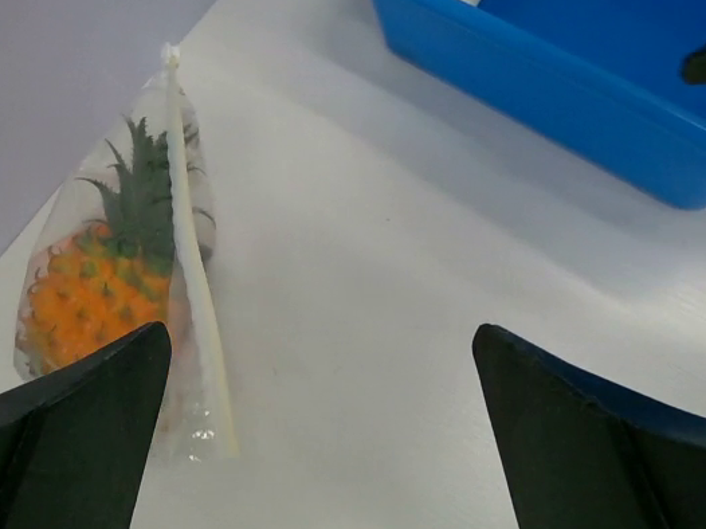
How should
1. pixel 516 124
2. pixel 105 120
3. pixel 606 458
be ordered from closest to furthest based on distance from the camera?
pixel 606 458 < pixel 516 124 < pixel 105 120

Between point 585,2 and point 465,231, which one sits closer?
point 465,231

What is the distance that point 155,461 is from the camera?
42.7 cm

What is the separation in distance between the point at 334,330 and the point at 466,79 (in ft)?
0.832

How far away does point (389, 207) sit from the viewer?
1.563 feet

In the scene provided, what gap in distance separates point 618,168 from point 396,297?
0.211 metres

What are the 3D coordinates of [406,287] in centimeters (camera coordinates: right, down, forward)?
(4.5, 2.0, 44.9)

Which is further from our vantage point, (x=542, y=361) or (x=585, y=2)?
(x=585, y=2)

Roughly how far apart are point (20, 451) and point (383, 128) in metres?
0.465

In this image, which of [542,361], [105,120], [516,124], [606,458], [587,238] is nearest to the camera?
[606,458]

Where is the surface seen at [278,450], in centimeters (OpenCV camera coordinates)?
(-6.0, 15.0, 41.7)

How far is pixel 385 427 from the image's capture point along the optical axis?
0.414 metres

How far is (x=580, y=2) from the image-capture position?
0.519 metres

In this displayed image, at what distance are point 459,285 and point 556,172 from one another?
0.443 ft

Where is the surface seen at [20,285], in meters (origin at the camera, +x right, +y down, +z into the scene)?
(-0.326, 0.020, 0.496)

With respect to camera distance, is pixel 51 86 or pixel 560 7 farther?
pixel 560 7

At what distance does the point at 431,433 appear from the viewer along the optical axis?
0.408 m

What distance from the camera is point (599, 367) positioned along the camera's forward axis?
0.409m

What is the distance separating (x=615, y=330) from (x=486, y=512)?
6.77 inches

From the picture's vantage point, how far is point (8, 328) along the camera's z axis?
1.585ft

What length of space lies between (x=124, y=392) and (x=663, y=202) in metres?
0.458

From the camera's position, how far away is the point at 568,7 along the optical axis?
20.42 inches

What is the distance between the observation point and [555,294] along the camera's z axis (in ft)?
1.418
